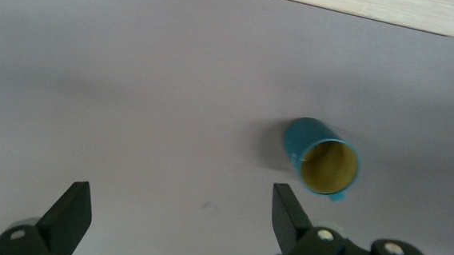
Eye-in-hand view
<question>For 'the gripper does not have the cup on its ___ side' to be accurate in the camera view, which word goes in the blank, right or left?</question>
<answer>left</answer>
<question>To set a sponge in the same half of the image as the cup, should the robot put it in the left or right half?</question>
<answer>right</answer>
